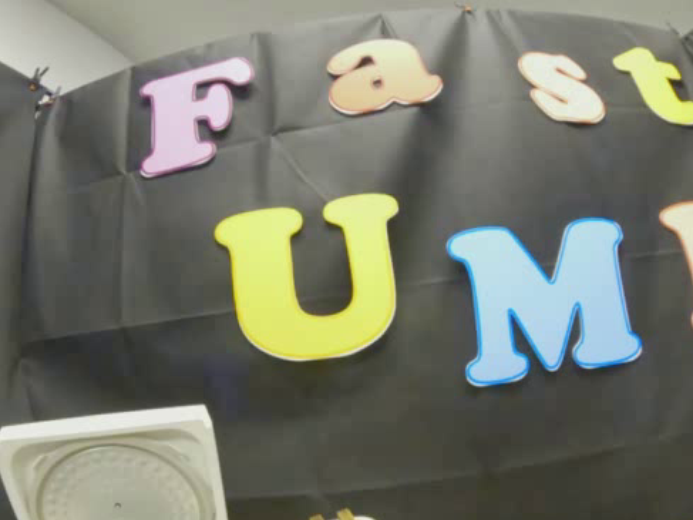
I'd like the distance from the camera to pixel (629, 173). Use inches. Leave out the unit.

34.8

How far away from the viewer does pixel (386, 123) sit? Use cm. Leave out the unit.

96.9

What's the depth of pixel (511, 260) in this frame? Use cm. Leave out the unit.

85.7

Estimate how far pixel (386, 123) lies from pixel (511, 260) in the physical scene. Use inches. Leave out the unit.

16.6

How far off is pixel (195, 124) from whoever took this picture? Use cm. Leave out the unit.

103.3

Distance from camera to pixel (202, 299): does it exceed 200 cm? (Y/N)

N

